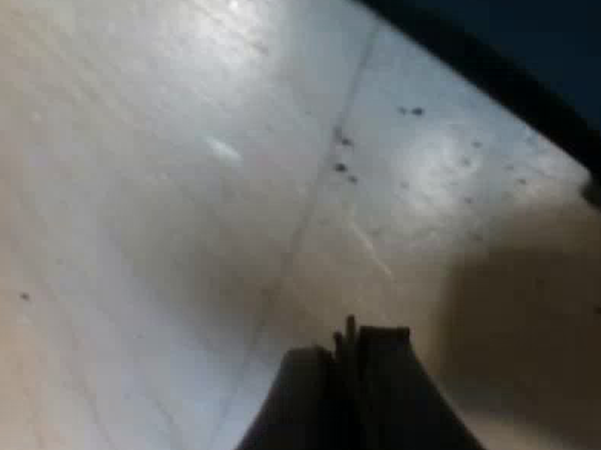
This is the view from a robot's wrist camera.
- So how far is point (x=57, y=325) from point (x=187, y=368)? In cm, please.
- Straight line: 2.9 centimetres.
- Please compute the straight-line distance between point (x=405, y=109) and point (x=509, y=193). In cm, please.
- Roughly 1.9 centimetres.
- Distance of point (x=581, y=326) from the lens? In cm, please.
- That's 12.6 centimetres.
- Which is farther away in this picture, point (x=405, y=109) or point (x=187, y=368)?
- Point (x=187, y=368), it's more distant.
